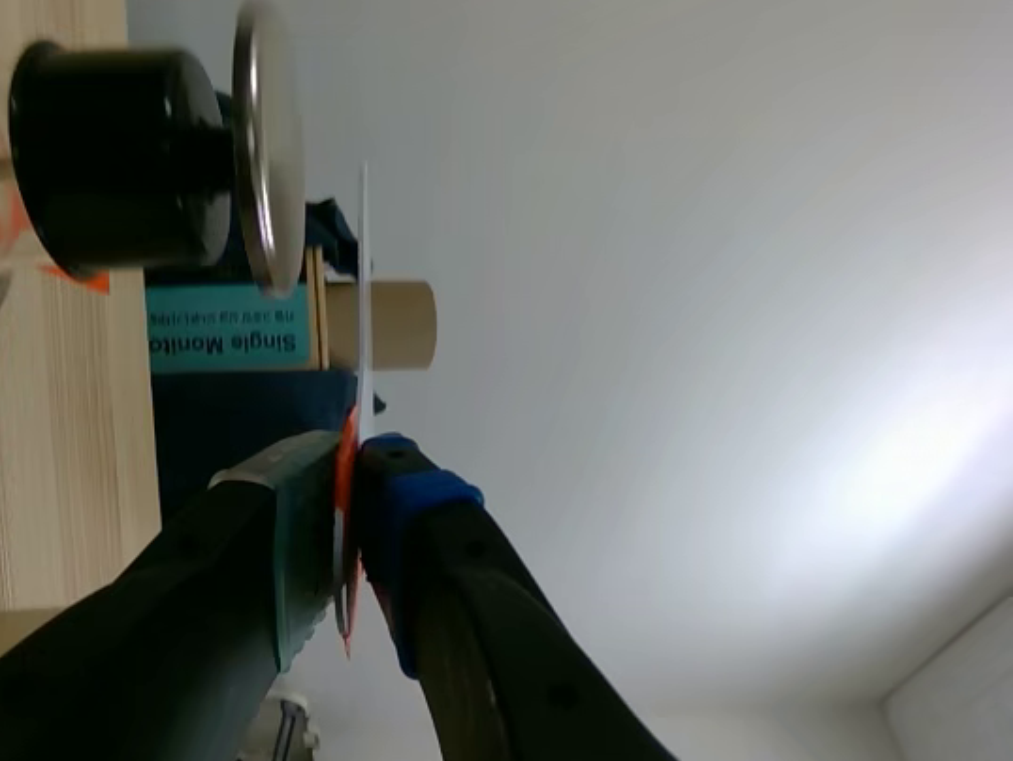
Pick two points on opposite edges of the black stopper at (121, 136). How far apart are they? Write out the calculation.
True span ≈ 3.3 cm
Endpoints: (121, 51), (121, 266)
Apparent span = 266 - 51 = 215 px
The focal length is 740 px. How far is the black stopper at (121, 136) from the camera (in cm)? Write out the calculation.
Distance from the camera = focal length * true span / apparent span = 740 * 3.3 / 215 = 11.4 cm
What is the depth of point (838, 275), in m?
1.164
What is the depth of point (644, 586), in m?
1.820
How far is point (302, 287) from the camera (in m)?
0.584
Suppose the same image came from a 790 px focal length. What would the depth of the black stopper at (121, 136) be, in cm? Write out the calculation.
Distance from the camera = focal length * true span / apparent span = 790 * 3.3 / 215 = 12.1 cm
